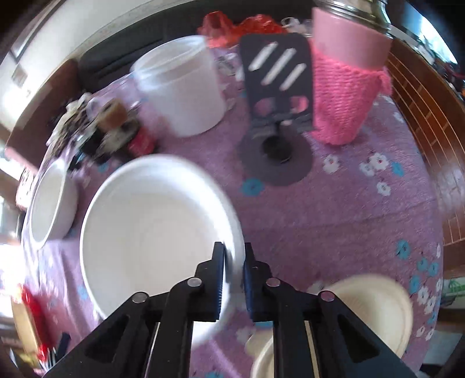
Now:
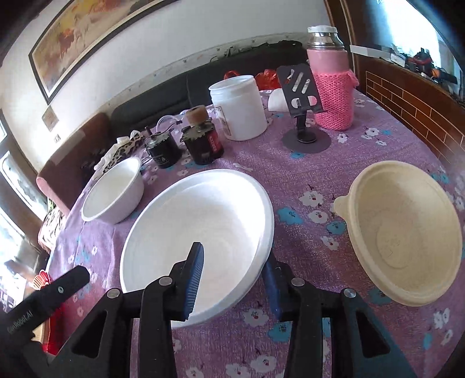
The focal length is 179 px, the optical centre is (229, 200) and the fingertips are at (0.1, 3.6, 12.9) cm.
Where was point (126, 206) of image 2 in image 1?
[65, 220]
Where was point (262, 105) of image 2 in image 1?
[219, 85]
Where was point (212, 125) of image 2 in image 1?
[137, 124]
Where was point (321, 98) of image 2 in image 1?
[317, 98]
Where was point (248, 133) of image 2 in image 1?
[191, 128]
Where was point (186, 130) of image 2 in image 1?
[103, 138]
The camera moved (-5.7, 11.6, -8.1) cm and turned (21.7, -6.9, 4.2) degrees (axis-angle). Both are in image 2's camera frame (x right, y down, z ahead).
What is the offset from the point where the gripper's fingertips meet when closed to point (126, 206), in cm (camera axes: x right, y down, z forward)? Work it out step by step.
In image 1: (65, 220)
Lens distortion: too large to triangulate
Depth ~ 24.7 cm
Right of the camera ~ -16.2 cm
Down from the camera ~ 0.9 cm
From the fingertips = (right, down, depth) - fingertips = (-16.2, 0.9, 24.7) - (0.1, 3.6, 12.9) = (-16.3, -2.7, 11.8) cm
Would closing now pinch that exact spot? no
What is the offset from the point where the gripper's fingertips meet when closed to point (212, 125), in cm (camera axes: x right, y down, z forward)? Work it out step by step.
In image 1: (137, 124)
Lens distortion: noticeable, but triangulation still works here
Corrected for the turn = (137, 124) rotated by (-21.7, 6.9, -4.2) degrees = (166, 203)
Disparity in y = 203 - 125 = 78 px
Pixels from centre = 203 - 200 = 3 px
Depth = (focal length * move down - pixels from centre * move ahead) / disparity = (179 * 11.6 - 3 * (-8.1)) / 78 = (2076.4 - (-24.3)) / 78 = 2100.7 / 78 = 26.9 cm
Right of the camera ~ -2.7 cm
Down from the camera ~ -12.1 cm
From the fingertips = (right, down, depth) - fingertips = (-2.7, -12.1, 26.9) - (0.1, 3.6, 12.9) = (-2.8, -15.7, 14.0) cm
Would closing now pinch that exact spot? no
